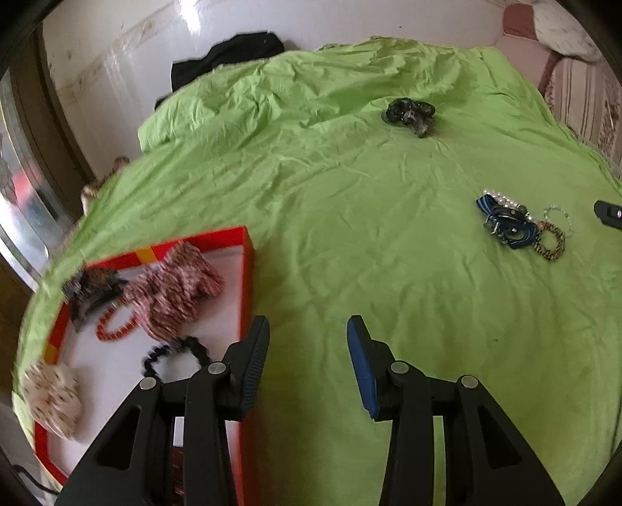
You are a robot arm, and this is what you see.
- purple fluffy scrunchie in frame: No
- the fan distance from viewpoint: Fan not visible
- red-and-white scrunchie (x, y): (176, 290)
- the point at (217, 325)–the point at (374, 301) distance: 4.7 inches
